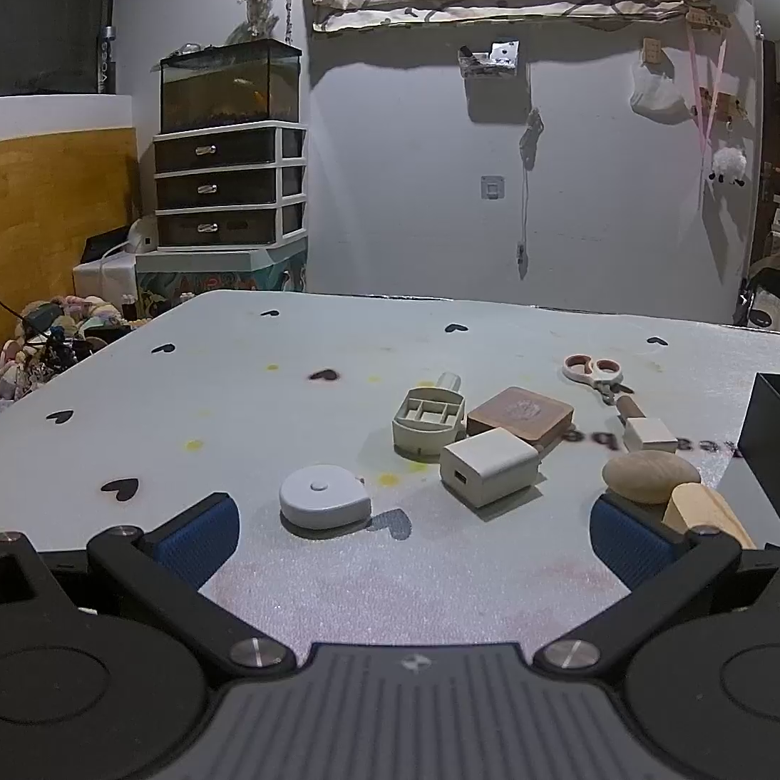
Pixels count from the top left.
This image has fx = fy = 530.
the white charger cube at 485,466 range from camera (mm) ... 330
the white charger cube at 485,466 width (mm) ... 64
